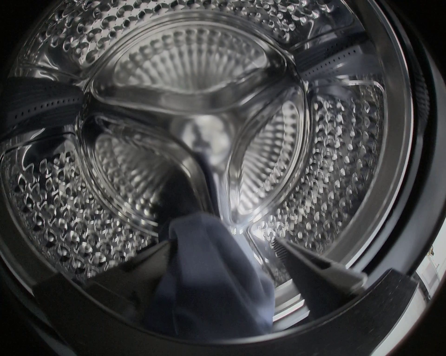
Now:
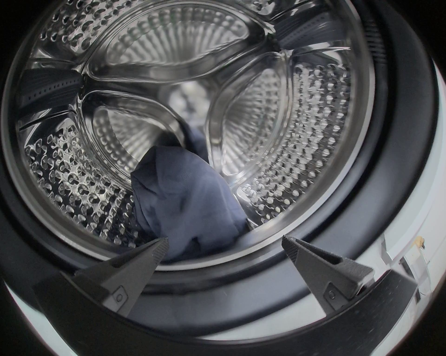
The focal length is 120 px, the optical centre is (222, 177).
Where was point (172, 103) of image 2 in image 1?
[186, 137]
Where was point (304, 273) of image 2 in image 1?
on the gripper
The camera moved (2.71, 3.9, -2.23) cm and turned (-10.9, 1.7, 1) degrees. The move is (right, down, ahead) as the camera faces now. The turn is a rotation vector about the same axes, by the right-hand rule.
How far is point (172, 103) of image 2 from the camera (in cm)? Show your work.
Same point in image 1: (186, 137)
Lens distortion: too large to triangulate
Estimated depth ≈ 19.0 cm
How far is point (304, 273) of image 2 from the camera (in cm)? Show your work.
Same point in image 1: it moves with the camera, so can't triangulate
Estimated depth ≈ 5.5 cm
